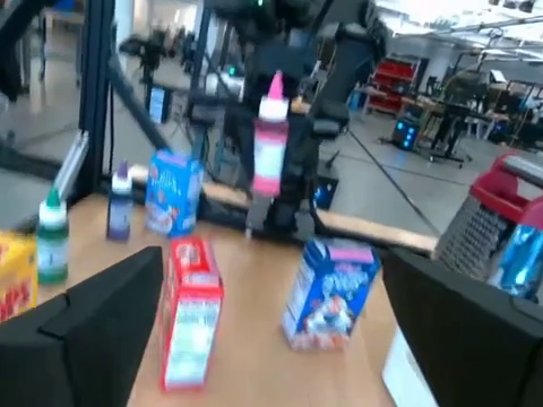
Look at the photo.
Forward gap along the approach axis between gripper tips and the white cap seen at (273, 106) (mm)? 277 millimetres
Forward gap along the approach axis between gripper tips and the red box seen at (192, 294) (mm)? 155 millimetres
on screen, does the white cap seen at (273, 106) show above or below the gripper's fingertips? Above
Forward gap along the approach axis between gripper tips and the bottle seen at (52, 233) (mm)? 272 millimetres
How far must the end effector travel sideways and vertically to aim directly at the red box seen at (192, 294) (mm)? Left: 51 millimetres, then down: 119 millimetres
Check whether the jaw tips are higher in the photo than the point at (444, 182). No
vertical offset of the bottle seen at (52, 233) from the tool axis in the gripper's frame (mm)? Down: 121 millimetres
